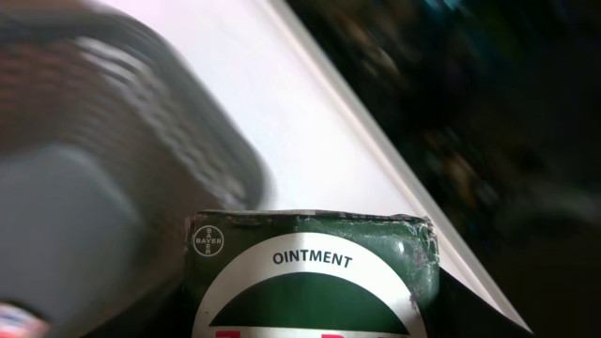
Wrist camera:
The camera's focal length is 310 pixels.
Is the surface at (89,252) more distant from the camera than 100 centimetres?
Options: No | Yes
No
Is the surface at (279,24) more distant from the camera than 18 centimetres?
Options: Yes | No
Yes
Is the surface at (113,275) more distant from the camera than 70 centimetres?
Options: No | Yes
No
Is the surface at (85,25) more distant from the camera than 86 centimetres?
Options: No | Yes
No
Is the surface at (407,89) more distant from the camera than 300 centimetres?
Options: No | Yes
No
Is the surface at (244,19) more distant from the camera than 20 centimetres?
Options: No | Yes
Yes
